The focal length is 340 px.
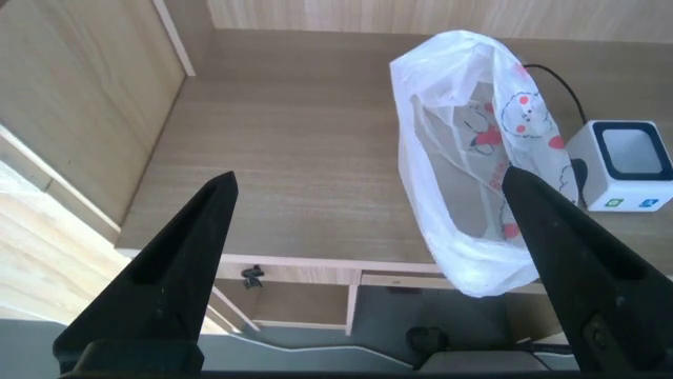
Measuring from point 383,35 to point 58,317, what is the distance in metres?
1.067

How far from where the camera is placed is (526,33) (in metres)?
0.666

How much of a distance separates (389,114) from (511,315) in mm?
823

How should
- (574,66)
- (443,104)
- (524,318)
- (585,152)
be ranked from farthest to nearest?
1. (524,318)
2. (574,66)
3. (443,104)
4. (585,152)

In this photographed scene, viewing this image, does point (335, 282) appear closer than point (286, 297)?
Yes

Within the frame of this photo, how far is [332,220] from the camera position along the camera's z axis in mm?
463

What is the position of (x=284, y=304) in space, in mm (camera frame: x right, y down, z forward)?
(-139, 301, 994)

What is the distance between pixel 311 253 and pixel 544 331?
0.758m

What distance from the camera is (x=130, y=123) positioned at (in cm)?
47.4

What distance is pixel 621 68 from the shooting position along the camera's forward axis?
0.632m

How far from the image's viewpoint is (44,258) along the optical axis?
20.74 inches

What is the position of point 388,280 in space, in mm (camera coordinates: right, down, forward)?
(86, 128, 548)

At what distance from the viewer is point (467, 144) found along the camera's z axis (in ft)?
1.745

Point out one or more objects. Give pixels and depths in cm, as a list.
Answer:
- bag (473,158): 51.8 cm
- scanner (628,163): 44.6 cm

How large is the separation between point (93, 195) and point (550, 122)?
1.931ft

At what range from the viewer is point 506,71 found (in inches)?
19.14

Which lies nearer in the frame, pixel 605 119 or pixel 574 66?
pixel 605 119

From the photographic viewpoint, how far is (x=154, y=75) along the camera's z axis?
1.714 feet
